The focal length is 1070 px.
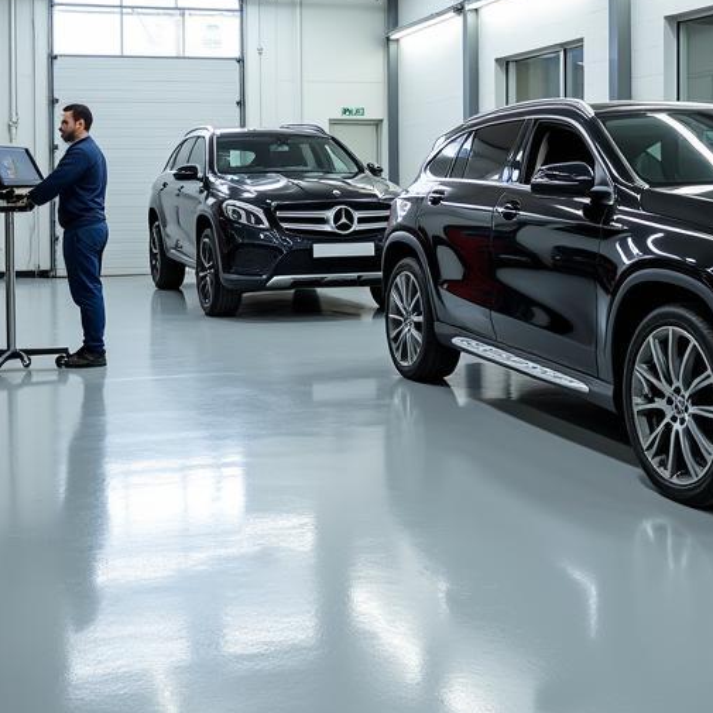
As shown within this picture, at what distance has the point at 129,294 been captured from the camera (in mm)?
11577

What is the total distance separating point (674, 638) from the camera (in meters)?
2.85

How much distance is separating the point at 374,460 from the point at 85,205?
301cm

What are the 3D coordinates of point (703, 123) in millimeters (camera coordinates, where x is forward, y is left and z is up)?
(4666, -1492, 1010)

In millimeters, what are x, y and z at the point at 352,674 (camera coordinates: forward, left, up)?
(2625, 16, -736)

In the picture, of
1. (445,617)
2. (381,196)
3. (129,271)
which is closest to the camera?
(445,617)

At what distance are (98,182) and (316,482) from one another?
3185 mm

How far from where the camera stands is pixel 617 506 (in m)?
3.95

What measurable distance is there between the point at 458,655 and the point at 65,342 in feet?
19.0

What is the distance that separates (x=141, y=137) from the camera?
49.3 ft

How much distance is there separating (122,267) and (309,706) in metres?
13.1

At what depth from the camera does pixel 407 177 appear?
51.5 ft

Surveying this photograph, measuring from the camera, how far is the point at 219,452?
15.4 ft

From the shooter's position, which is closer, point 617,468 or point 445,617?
point 445,617

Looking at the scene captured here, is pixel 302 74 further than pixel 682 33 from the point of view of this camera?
Yes

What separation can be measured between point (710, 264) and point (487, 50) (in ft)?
33.7

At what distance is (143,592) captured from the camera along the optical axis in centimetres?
312

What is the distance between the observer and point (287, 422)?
5.26 meters

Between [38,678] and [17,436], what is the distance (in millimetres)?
2571

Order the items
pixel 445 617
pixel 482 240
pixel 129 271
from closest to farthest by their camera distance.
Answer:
pixel 445 617 → pixel 482 240 → pixel 129 271

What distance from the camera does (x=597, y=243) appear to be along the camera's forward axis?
4.24 m

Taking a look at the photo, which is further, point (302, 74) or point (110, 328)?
point (302, 74)

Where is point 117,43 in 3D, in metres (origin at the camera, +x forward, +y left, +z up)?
(14.89, 3.45, 4.52)
